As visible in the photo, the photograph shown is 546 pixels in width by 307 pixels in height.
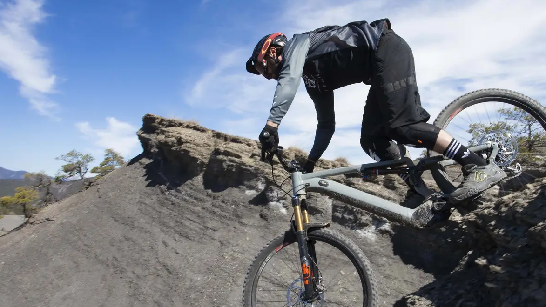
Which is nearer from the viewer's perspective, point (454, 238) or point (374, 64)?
point (374, 64)

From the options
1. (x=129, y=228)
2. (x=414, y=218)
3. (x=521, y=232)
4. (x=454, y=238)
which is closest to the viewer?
(x=521, y=232)

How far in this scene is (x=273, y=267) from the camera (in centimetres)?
412

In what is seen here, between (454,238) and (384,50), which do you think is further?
(454,238)

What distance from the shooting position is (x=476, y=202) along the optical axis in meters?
4.53

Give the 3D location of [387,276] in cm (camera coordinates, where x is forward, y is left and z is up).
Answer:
(820, -205, -219)

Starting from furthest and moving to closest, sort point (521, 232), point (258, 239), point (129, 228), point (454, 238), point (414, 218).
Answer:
point (129, 228) → point (258, 239) → point (454, 238) → point (414, 218) → point (521, 232)

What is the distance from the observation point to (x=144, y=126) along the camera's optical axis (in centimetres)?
1518

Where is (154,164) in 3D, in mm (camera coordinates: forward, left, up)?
(13521, 3232, -322)

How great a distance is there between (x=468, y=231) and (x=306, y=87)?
6.09 ft

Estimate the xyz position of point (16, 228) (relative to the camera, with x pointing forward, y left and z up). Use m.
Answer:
(14.87, 7.54, -2.24)

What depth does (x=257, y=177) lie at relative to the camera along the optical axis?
11.0 m

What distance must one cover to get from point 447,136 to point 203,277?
23.3ft

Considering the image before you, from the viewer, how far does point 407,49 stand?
3.86 metres

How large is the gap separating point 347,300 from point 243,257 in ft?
15.4

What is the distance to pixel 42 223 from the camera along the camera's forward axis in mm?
13853

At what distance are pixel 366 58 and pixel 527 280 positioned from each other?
215 centimetres

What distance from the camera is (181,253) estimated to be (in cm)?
1063

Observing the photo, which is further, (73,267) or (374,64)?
(73,267)

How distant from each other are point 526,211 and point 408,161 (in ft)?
3.44

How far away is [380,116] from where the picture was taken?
13.5 ft

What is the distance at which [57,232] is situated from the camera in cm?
1295

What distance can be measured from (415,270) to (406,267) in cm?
19
